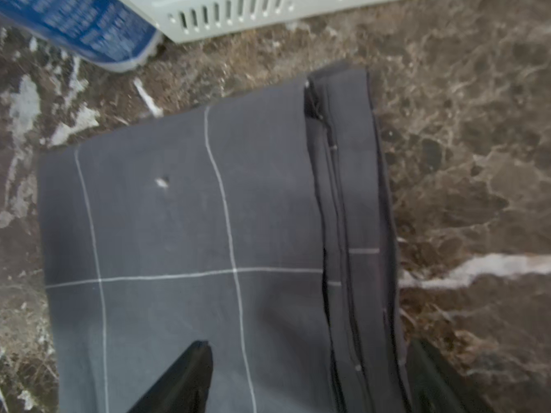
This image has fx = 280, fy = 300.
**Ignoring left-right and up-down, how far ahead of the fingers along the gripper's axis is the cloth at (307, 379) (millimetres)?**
Estimated 8 millimetres.

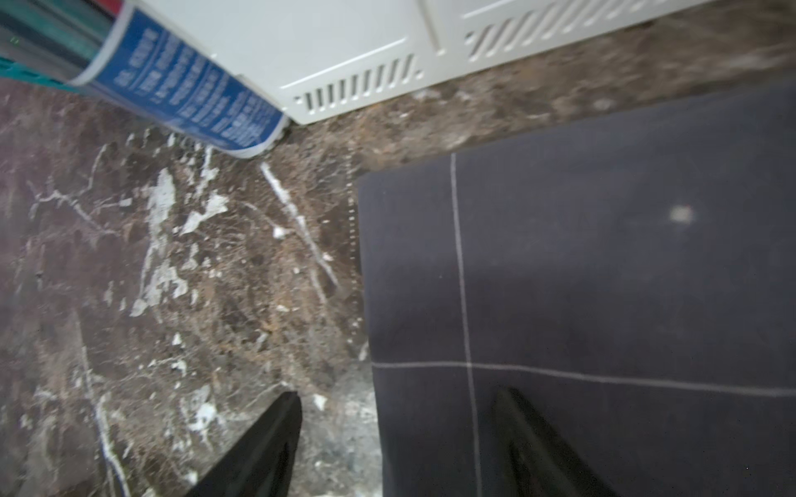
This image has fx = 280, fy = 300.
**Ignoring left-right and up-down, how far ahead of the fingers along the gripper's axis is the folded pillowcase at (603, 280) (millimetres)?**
Estimated 15 millimetres.

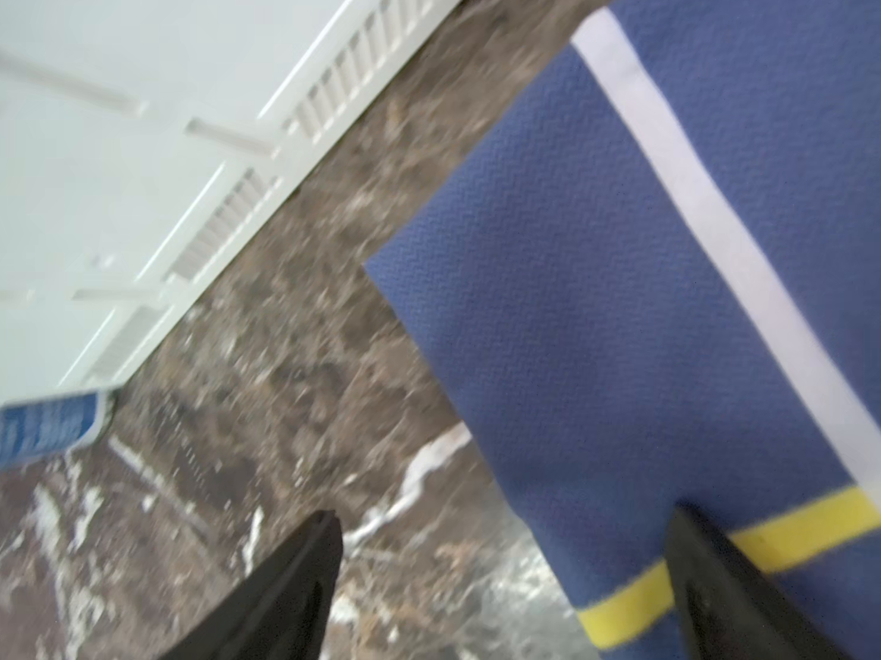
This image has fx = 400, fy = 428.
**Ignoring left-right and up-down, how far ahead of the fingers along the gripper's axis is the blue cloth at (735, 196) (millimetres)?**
Estimated 29 millimetres.

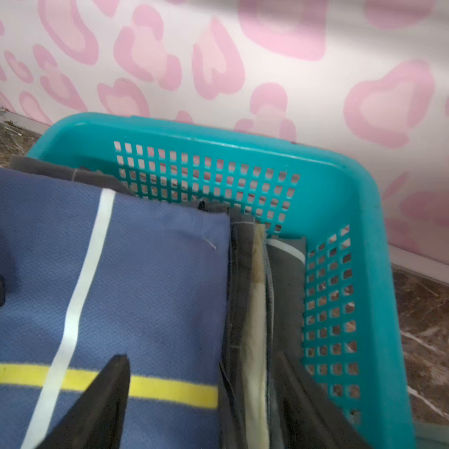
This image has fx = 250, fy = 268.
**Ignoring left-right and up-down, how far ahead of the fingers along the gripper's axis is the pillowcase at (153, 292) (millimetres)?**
Estimated 56 millimetres.

